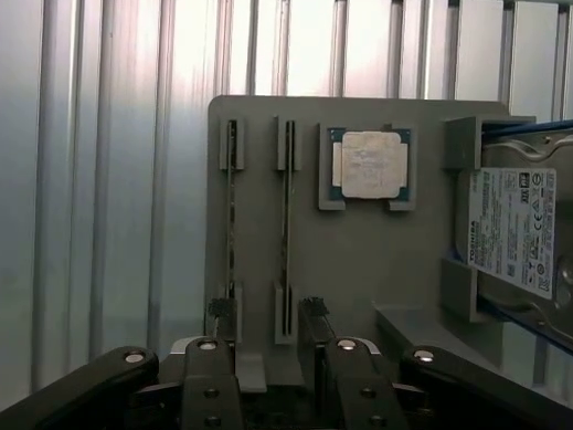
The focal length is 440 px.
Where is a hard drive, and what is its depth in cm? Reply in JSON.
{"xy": [518, 230], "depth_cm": 22.5}
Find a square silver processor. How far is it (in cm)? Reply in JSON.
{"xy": [369, 165], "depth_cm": 28.0}
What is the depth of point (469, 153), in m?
0.264
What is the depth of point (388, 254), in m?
0.294
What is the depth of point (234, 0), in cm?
29.9
